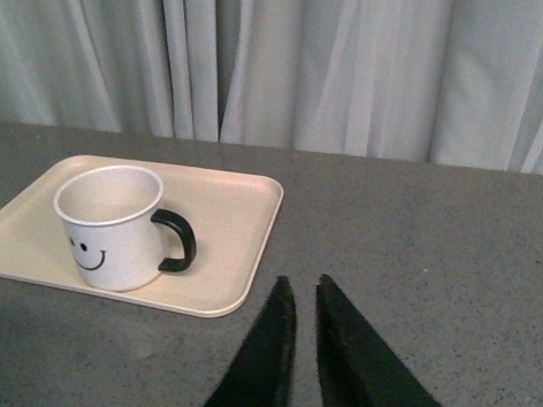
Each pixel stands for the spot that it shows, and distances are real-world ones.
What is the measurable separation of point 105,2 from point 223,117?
0.739 ft

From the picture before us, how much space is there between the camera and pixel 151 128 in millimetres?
710

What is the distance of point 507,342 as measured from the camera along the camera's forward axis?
0.386 m

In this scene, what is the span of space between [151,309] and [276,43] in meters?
0.371

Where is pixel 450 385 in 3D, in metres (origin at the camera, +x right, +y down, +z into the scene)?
(0.136, 0.139, 0.353)

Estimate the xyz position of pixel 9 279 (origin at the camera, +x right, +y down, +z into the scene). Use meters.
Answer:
(-0.257, 0.075, 0.446)

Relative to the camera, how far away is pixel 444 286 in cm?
43.9

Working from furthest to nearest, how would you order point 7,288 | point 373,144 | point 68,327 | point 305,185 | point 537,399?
point 373,144
point 305,185
point 7,288
point 68,327
point 537,399

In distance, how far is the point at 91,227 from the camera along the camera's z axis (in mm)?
375

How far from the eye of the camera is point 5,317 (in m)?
0.407

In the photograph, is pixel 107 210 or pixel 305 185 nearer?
pixel 107 210

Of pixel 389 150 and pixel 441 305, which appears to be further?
pixel 389 150

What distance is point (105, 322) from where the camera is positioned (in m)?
0.403

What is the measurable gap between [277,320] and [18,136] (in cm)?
75.9

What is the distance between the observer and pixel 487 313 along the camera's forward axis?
0.412 meters

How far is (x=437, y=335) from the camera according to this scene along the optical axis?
0.392 meters

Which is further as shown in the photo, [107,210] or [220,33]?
[220,33]

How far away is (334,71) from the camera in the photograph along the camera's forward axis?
1.863 feet

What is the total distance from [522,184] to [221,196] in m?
0.389

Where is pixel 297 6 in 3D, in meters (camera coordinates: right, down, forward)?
(0.032, -0.244, 0.556)

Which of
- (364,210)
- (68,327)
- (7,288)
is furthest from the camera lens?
(364,210)

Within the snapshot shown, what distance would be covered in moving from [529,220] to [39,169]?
2.064ft
